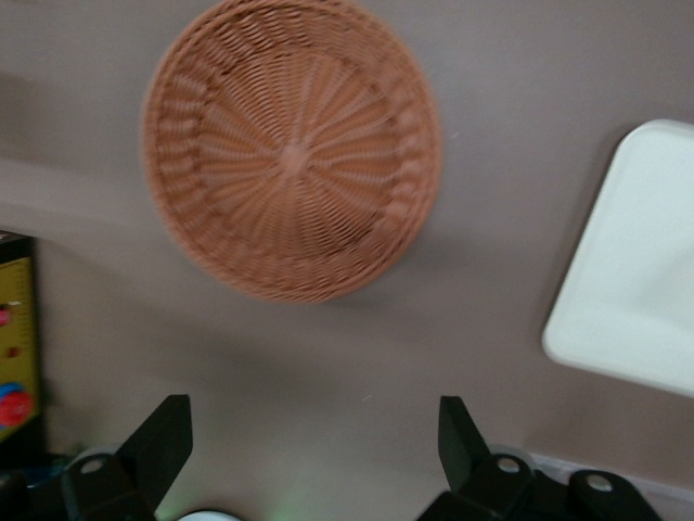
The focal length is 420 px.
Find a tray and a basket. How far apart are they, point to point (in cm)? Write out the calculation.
Tray: pixel (634, 282), depth ≈ 45.1 cm
Basket: pixel (293, 145), depth ≈ 43.9 cm
Offset in the image plane ≈ 39.4 cm
Depth offset = 45.1 − 43.9 = 1.2 cm
Straight-line distance = √(offset in the image plane² + depth offset²) = √(39.4² + 1.2²) = 39.4 cm
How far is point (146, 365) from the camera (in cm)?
55.4
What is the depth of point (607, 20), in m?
0.389
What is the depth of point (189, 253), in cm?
43.6
